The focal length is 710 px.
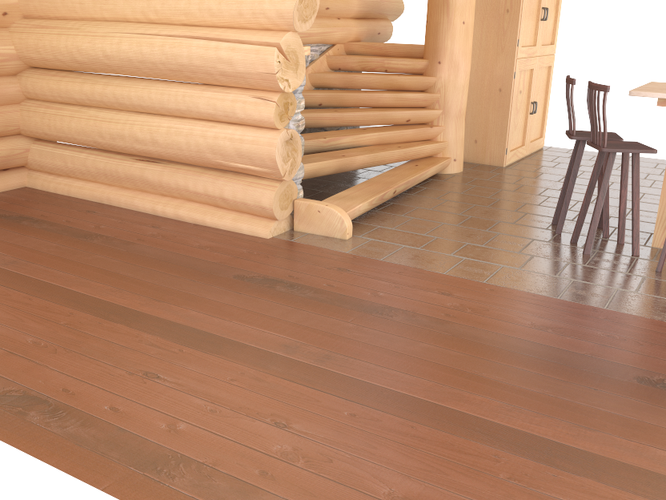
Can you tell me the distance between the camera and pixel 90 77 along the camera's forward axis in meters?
6.58

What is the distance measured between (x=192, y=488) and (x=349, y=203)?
377 cm

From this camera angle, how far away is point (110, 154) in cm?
676

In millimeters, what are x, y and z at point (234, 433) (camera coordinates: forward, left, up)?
(3112, 431, -807)

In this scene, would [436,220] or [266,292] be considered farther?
[436,220]

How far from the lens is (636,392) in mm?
3570

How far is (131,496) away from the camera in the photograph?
2.69 meters

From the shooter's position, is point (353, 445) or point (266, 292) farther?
point (266, 292)

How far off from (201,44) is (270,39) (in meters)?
0.61

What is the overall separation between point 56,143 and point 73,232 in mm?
1734

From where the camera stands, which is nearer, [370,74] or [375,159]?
[375,159]

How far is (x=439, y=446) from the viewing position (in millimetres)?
3065

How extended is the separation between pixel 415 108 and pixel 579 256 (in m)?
3.31

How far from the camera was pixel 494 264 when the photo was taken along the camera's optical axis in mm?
5389

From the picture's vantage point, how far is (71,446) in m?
2.98

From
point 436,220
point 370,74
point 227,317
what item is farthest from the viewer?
point 370,74

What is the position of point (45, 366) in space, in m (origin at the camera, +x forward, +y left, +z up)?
(3.64, 1.48, -0.60)

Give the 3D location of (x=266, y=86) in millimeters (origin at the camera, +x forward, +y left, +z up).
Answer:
(5562, 523, 1275)

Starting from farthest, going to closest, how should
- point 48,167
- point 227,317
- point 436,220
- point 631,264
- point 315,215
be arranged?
point 48,167 > point 436,220 > point 315,215 > point 631,264 > point 227,317

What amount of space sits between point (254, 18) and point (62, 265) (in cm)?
236

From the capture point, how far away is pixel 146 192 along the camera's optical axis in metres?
6.57

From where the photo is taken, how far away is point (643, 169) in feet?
29.8

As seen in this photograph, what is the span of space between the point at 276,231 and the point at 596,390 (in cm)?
307
